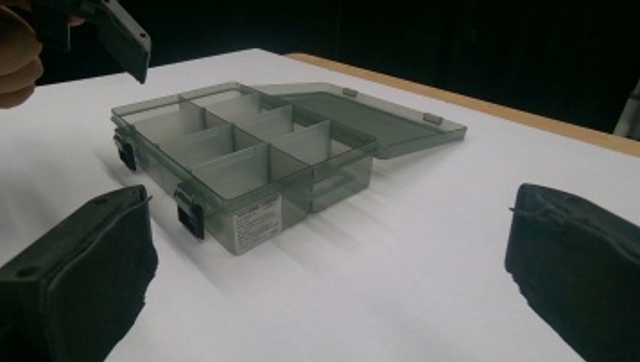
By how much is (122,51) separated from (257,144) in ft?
0.380

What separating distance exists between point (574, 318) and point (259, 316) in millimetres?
148

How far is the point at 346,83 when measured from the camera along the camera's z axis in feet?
1.776

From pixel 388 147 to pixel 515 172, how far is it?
0.119 metres

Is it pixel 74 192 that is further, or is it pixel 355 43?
pixel 355 43

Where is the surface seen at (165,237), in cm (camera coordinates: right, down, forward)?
(-9.9, 3.6, 24.5)

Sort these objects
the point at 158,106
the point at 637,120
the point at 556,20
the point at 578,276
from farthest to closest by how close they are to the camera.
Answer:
the point at 637,120 > the point at 556,20 > the point at 158,106 > the point at 578,276

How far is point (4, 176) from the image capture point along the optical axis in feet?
0.978

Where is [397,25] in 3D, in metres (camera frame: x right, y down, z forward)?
(0.276, -0.561, 1.417)

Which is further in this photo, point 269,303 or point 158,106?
point 158,106

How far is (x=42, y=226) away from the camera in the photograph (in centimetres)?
24.6

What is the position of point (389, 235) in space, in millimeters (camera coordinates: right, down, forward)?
(45, 35, 257)

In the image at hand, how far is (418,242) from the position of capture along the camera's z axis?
0.253 metres

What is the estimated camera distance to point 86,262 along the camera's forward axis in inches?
2.33

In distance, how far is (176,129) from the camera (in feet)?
1.101

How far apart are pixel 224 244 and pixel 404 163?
6.99 inches

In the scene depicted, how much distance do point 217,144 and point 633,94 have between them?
1.559 m

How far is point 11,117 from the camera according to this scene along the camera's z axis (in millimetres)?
398

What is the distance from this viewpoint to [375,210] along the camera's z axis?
282 mm

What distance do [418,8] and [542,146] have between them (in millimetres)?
1147

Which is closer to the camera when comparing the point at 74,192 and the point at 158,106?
the point at 74,192

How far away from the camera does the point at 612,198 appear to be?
12.17 inches

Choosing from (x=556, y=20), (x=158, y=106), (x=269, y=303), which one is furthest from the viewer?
(x=556, y=20)
